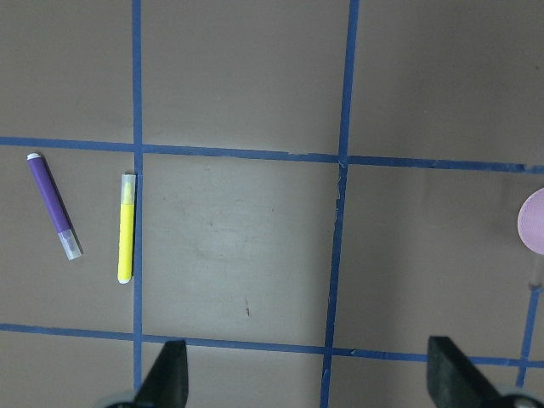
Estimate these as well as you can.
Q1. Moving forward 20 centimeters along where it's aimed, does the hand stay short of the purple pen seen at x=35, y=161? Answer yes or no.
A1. yes

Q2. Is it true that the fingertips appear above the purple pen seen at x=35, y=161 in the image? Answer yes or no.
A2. no

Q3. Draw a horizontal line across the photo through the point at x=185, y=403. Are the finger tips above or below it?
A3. above

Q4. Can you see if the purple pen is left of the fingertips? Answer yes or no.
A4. yes

